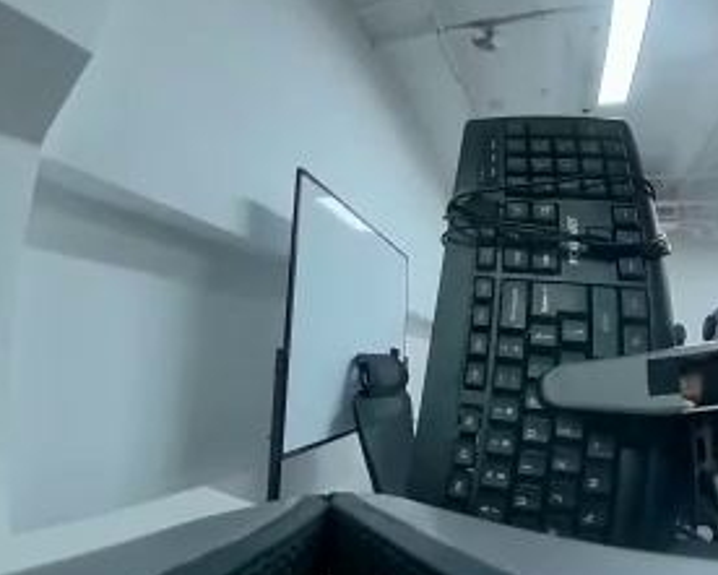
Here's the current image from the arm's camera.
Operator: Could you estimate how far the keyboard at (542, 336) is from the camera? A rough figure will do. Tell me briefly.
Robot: Around 23 cm.
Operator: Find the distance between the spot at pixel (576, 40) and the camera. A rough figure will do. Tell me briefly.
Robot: 226 cm, roughly.
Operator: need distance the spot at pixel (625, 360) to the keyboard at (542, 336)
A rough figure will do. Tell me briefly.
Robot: Close to 5 cm.
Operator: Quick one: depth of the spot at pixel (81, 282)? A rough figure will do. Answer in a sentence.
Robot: The depth is 80 cm.
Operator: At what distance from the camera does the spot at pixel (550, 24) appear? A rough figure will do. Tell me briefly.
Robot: Depth: 216 cm.
